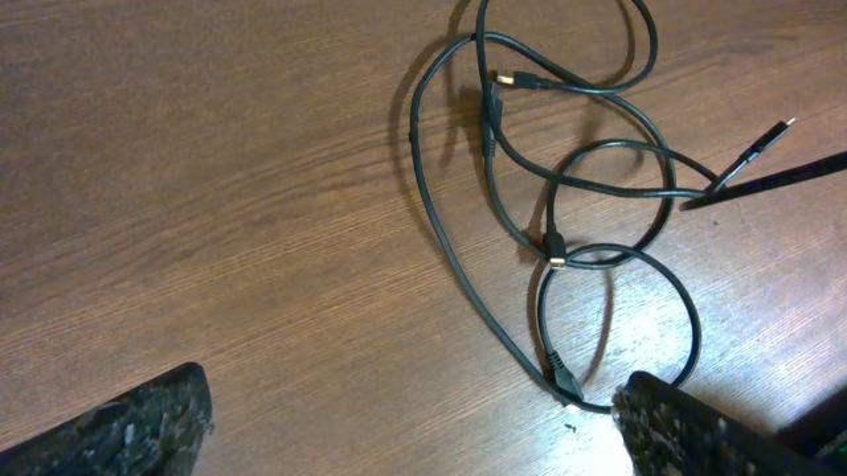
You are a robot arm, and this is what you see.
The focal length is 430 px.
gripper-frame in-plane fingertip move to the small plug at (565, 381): 10.3 centimeters right, 15.7 centimeters down
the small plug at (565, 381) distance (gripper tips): 24.8 centimeters
